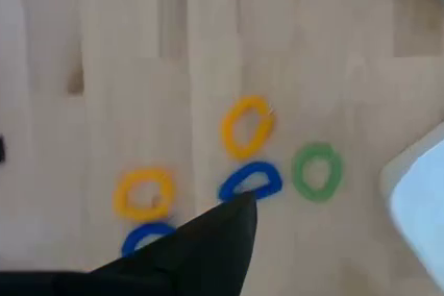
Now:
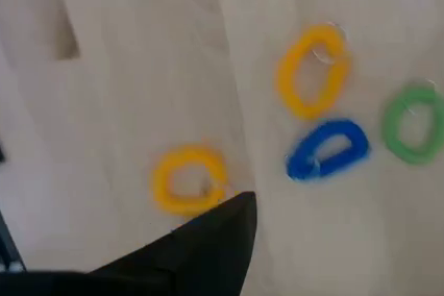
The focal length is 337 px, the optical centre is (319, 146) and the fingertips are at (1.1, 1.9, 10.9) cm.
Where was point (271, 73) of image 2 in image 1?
[217, 123]
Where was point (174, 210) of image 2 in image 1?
[129, 217]
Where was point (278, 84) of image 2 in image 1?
[220, 131]
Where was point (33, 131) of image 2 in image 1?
[32, 143]
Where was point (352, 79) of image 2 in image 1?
[274, 135]
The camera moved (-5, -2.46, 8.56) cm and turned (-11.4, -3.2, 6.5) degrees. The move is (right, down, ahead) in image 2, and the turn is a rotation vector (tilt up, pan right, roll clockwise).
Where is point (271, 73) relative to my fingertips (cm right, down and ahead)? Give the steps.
In image 1: (217, 123)
Lens distortion: small
Corrected for the turn = (217, 123) rotated by (11.4, 3.2, -6.5) degrees = (229, 66)
Shift in x = 229 - 271 = -42 px
Pixels from centre = 229 - 319 = -90 px
Depth = (focal length · move right - pixels from centre · move ahead) / shift = (337 · (-5) - (-90) · 8.56) / (-42) = (-1685 - (-770.4)) / (-42) = -914.6 / (-42) = 21.8 cm
Right of the camera = (x - centre x) · depth / focal length = (271 - 319) · 21.8 / 337 = -3.1 cm
Down from the camera = (y - centre y) · depth / focal length = (73 - 146) · 21.8 / 337 = -4.7 cm
Offset = (right, down, depth) - fingertips = (-3.1, -4.7, 21.8) - (1.1, 1.9, 10.9) = (-4.2, -6.6, 10.9) cm
Between the fingers? no
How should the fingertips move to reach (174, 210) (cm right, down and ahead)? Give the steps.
In image 1: (129, 217)
Lens distortion: small
Corrected for the turn = (129, 217) rotated by (11.4, 3.2, -6.5) degrees = (163, 167)
Shift in y = 167 - 210 = -43 px
Pixels from centre = 167 - 146 = 21 px
Depth = (focal length · move down - pixels from centre · move ahead) / shift = (337 · (-2.46) - 21 · 8.56) / (-43) = (-829.02 - 179.76) / (-43) = -1008.78 / (-43) = 23.5 cm
Right of the camera = (x - centre x) · depth / focal length = (174 - 319) · 23.5 / 337 = -10.1 cm
Down from the camera = (y - centre y) · depth / focal length = (210 - 146) · 23.5 / 337 = 4.5 cm
Offset = (right, down, depth) - fingertips = (-10.1, 4.5, 23.5) - (1.1, 1.9, 10.9) = (-11.2, 2.6, 12.6) cm
Between the fingers? no
